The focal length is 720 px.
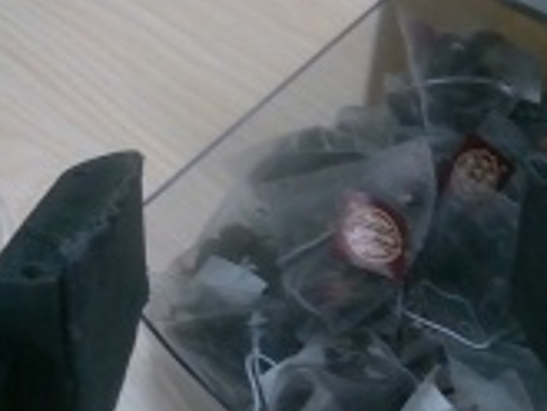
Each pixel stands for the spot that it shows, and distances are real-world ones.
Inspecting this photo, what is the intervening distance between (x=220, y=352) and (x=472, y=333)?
71mm

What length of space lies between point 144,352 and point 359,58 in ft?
0.400

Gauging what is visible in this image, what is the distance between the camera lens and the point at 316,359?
0.643 feet

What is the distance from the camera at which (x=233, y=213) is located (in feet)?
0.720

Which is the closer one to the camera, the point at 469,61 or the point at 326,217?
the point at 326,217

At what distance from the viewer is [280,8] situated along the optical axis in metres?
0.374

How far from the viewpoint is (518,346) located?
0.672 feet

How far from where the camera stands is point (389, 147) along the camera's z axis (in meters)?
0.204

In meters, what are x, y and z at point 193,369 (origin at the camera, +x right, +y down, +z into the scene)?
(-0.020, 0.041, 0.183)

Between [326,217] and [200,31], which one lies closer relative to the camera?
[326,217]

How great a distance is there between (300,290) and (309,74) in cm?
7.3

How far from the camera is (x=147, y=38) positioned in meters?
0.353

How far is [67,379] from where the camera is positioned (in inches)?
2.82

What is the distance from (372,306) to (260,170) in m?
0.057

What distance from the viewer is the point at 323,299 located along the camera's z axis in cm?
18.9

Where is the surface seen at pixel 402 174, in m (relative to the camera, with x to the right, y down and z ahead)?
(0.036, -0.009, 0.199)

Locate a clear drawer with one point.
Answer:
[343,303]

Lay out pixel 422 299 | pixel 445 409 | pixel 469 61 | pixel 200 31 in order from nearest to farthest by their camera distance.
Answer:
1. pixel 445 409
2. pixel 422 299
3. pixel 469 61
4. pixel 200 31
